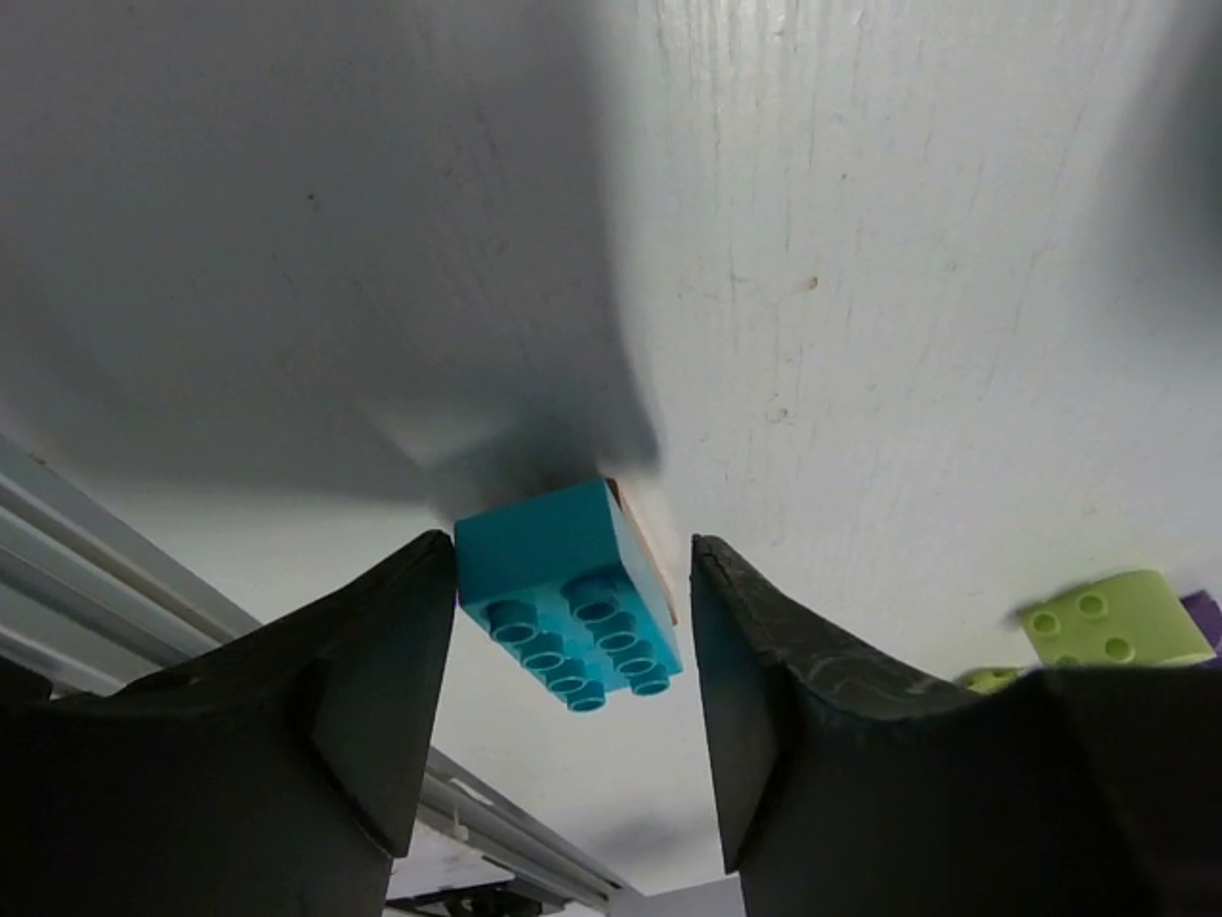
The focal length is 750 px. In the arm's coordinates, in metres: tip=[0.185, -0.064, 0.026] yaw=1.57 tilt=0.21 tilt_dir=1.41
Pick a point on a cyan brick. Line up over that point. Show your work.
Cyan brick: at (568, 591)
Spot straight below the gripper: (569, 550)
Error right in the picture ≈ -0.003 m
Error up in the picture ≈ 0.006 m, after correcting for the viewing angle (in raw pixels, the point is below the landing spot)
Picture right, in the arm's axes = (cos(yaw), sin(yaw)) = (cos(1.57), sin(1.57)) = (0.001, 1.000)
Picture up, in the arm's axes = (-sin(yaw), cos(yaw)) = (-1.000, 0.001)
Move = error right × picture right + error up × picture up = -0.003 × (0.001, 1.000) + 0.006 × (-1.000, 0.001) = (-0.006, -0.003) m
New position = tip + move = (0.185, -0.064) + (-0.006, -0.003) = (0.179, -0.067) m
Distance to move = √((-0.006)² + (-0.003)²) = 0.007 m
Lined up before the move (within 0.02 m)? 0.007 < 0.02, so yes
